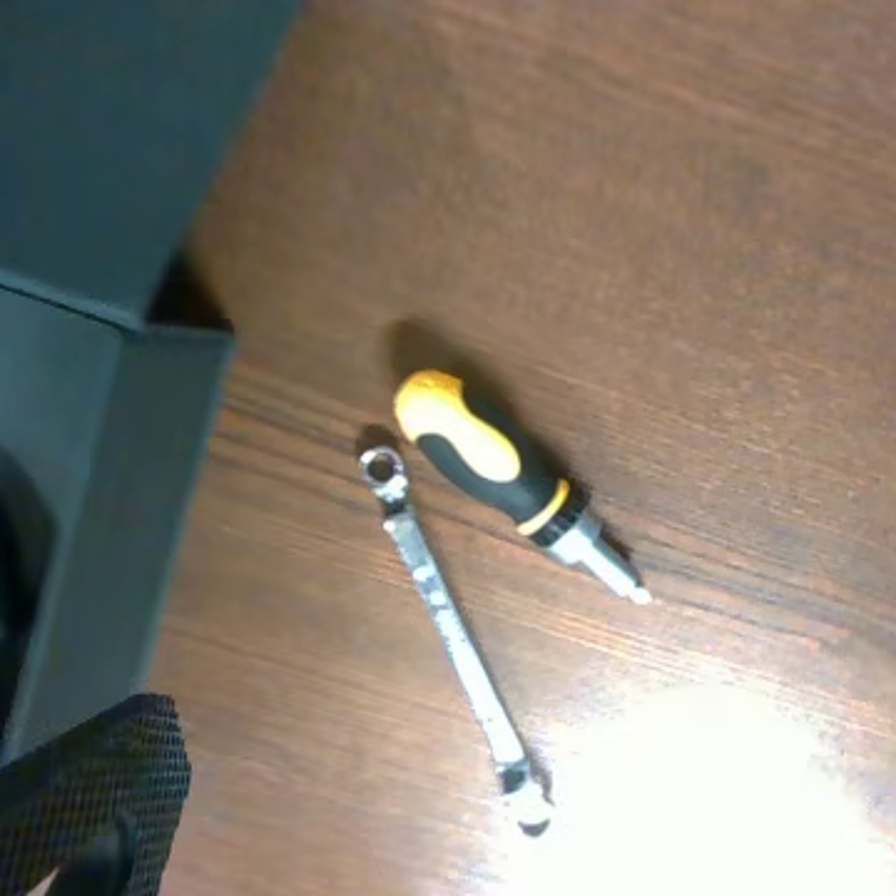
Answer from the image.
> How far laterally do the gripper fingers have to travel to be aligned with the yellow-black screwdriver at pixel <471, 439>, in centimetres? Number only. Use signs: + is right.
-3.1
> The silver wrench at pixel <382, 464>, left of the hand or right of it?
left
> Does the TCP fall short of the silver wrench after 36 centimetres along its heading?
No.
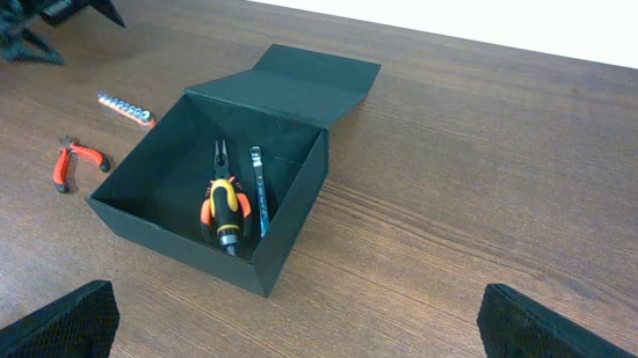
> How far laterally do the gripper fingers have to travel to be aligned with the box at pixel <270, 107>, in centimetres? Number only. Count right as positive.
-3.5
> Does the TCP fall short of the box after 19 centimetres along its heading?
Yes.
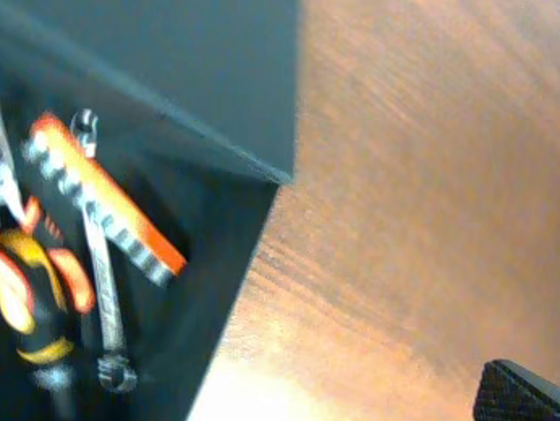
> How far laterally do the gripper fingers have to travel to be aligned with the small wrench at pixel <118, 379>, in centimetres? Number only. Count right as positive.
-6.9
> Does the TCP fall short of the small wrench at pixel <118, 379> after 10 centimetres along its heading?
Yes.
